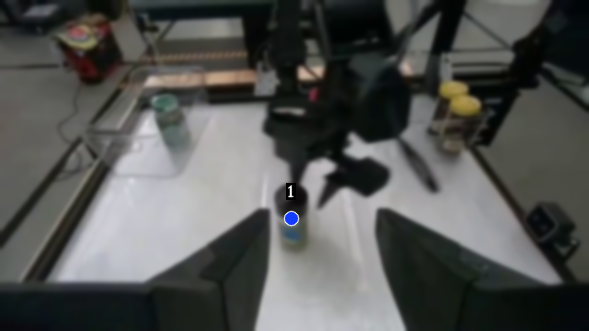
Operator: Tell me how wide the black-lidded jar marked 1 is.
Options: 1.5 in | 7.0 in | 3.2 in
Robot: 1.5 in
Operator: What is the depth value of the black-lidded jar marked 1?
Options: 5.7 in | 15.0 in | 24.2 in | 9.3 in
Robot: 15.0 in
